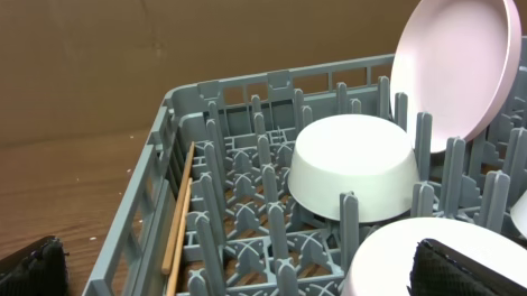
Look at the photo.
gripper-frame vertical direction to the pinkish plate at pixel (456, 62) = down
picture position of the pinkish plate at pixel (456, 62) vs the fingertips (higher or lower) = higher
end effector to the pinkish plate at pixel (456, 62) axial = 31.2 centimetres
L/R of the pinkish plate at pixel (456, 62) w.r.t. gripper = right
